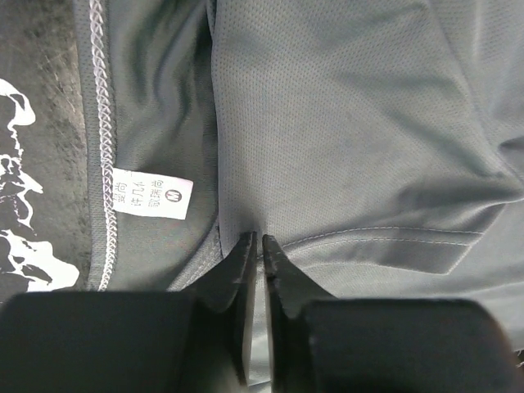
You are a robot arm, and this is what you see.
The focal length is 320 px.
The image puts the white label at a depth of 5 inches.
